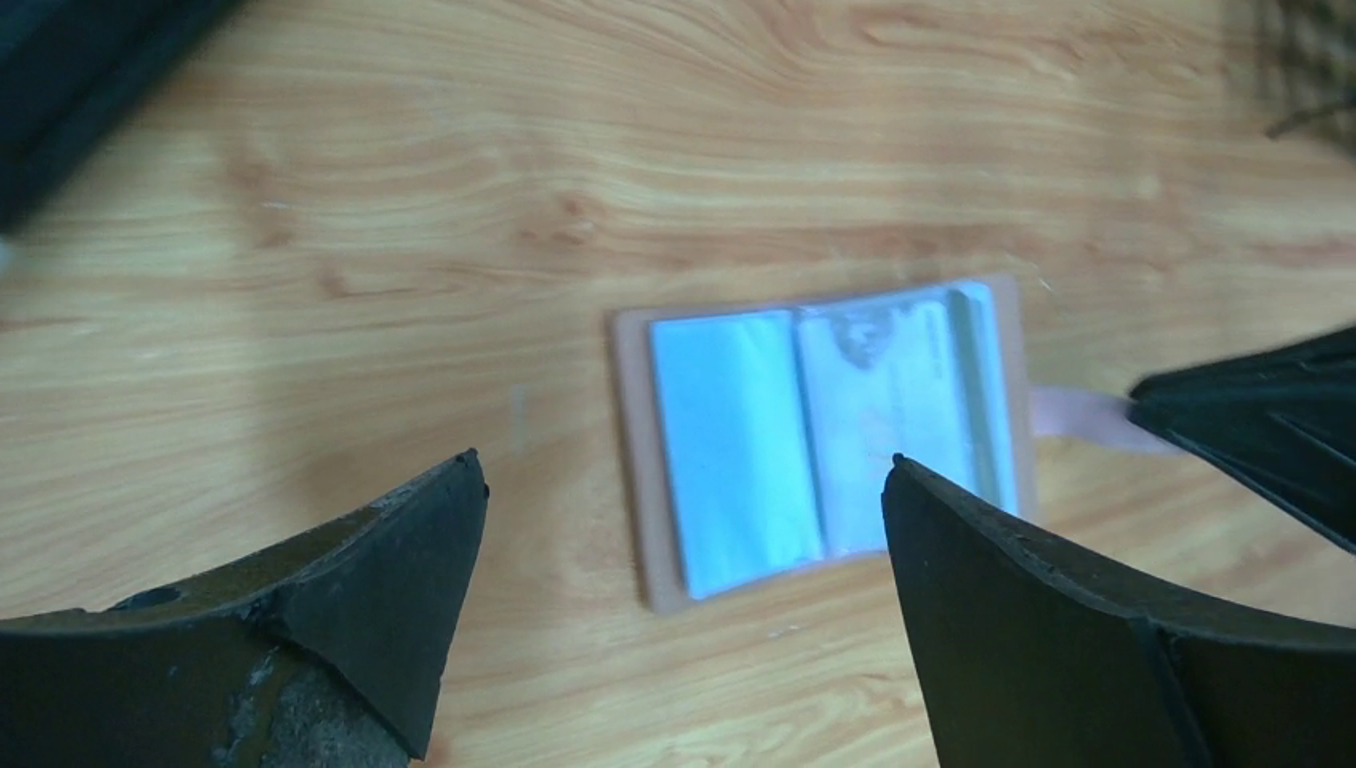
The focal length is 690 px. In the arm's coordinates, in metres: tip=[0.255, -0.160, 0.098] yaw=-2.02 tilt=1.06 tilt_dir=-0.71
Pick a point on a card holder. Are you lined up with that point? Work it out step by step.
Card holder: at (784, 392)
Going straight down, the gripper lands at: (572, 469)
Error right in the picture ~ 0.077 m
Error up in the picture ~ 0.029 m
Picture right, in the arm's axes = (cos(yaw), sin(yaw)) = (cos(-2.02), sin(-2.02)) = (-0.434, -0.901)
Picture up, in the arm's axes = (-sin(yaw), cos(yaw)) = (0.901, -0.434)
Move = error right * picture right + error up * picture up = 0.077 * (-0.434, -0.901) + 0.029 * (0.901, -0.434) = (-0.007, -0.082) m
Target = tip + move = (0.255, -0.160) + (-0.007, -0.082) = (0.248, -0.242) m
Distance to move = sqrt((-0.007)**2 + (-0.082)**2) = 0.082 m
Lined up (within 0.02 m)? 0.082 >= 0.02, so no
